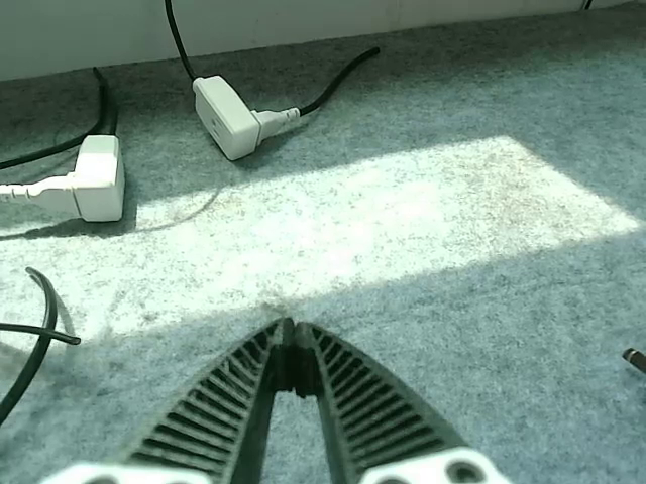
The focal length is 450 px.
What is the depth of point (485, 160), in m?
0.302
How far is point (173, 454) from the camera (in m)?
0.080
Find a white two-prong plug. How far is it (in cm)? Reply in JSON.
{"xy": [238, 128], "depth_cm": 28.2}
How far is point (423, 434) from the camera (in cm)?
8.4
